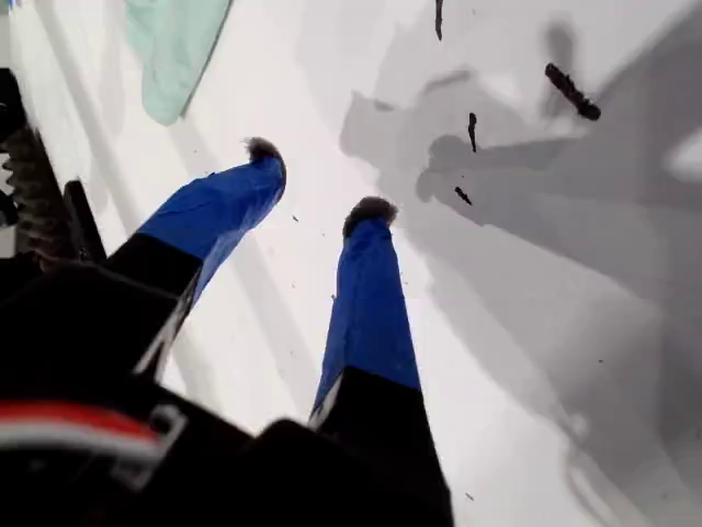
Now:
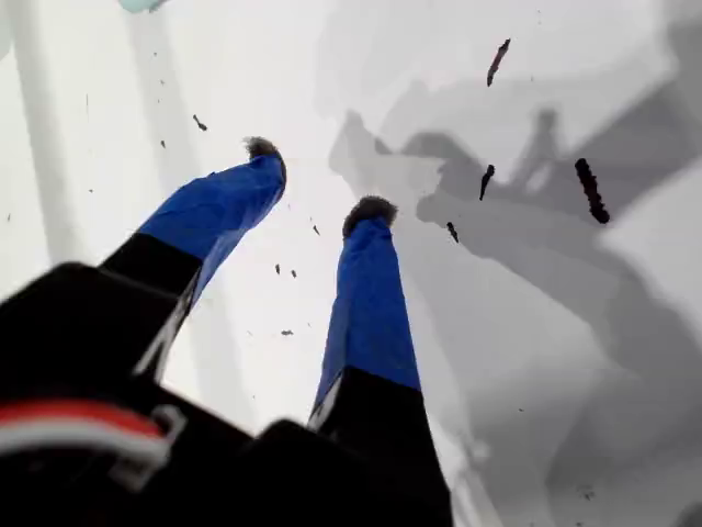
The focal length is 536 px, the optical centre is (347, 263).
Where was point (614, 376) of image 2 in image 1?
[677, 279]
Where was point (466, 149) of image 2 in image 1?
[447, 110]
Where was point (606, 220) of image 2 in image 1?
[597, 115]
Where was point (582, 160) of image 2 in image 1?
[550, 65]
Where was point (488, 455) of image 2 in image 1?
[588, 428]
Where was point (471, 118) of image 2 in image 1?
[439, 78]
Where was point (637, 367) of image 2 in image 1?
[696, 259]
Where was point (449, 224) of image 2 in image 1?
[457, 189]
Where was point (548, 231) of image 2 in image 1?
[548, 152]
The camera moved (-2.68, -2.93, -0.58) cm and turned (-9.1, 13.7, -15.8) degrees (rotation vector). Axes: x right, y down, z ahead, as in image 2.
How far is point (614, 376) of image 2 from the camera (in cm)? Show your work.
Same point in image 1: (677, 279)
Lens distortion: small
Corrected for the turn = (677, 279) rotated by (9.1, -13.7, 15.8) degrees = (517, 261)
Shift in y = 261 − 376 = -115 px
Pixels from centre = 261 − 263 = -2 px
Depth = (focal length × move down − pixels from centre × move ahead) ÷ shift = (536 × (-2.93) − (-2) × (-0.58)) ÷ (-115) = (-1570.48 − 1.16) ÷ (-115) = -1571.64 ÷ (-115) = 13.7 cm
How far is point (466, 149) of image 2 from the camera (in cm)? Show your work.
Same point in image 1: (447, 110)
Lens distortion: small
Corrected for the turn = (447, 110) rotated by (9.1, -13.7, 15.8) degrees = (372, 36)
Shift in y = 36 − 149 = -113 px
Pixels from centre = 36 − 263 = -227 px
Depth = (focal length × move down − pixels from centre × move ahead) ÷ shift = (536 × (-2.93) − (-227) × (-0.58)) ÷ (-113) = (-1570.48 − 131.66) ÷ (-113) = -1702.14 ÷ (-113) = 15.1 cm
